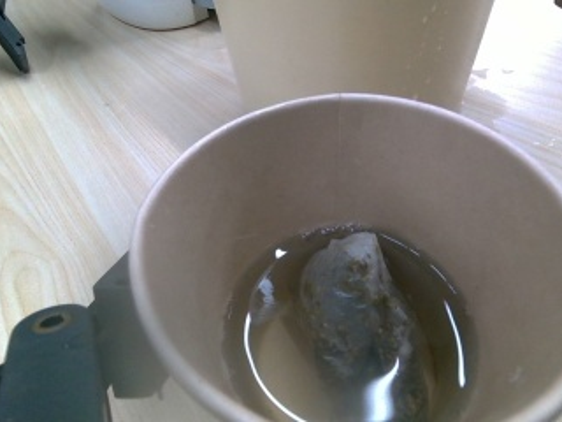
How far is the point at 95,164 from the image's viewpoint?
21.9 cm

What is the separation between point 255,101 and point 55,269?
0.415 ft

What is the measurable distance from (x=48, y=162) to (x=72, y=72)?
118 millimetres

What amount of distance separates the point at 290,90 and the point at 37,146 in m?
0.162

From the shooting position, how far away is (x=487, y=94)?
0.229 meters

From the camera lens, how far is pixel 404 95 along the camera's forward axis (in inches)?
6.81

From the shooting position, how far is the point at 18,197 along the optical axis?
0.675 ft

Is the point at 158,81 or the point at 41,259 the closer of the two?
the point at 41,259

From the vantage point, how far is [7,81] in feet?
1.002

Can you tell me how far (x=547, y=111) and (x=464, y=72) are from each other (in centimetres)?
6.6

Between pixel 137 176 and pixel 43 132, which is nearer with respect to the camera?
pixel 137 176

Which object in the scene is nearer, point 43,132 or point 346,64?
point 346,64

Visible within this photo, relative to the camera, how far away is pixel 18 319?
0.154 m

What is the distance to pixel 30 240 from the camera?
183 mm

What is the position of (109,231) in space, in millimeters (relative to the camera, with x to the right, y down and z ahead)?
(-79, 9, 182)

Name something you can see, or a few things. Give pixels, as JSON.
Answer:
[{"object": "soaked tea bag", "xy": [353, 306]}, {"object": "cup", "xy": [366, 167]}]

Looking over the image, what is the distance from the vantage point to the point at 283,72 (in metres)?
0.178

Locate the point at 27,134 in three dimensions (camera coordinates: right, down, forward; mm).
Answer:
(-161, -49, 249)
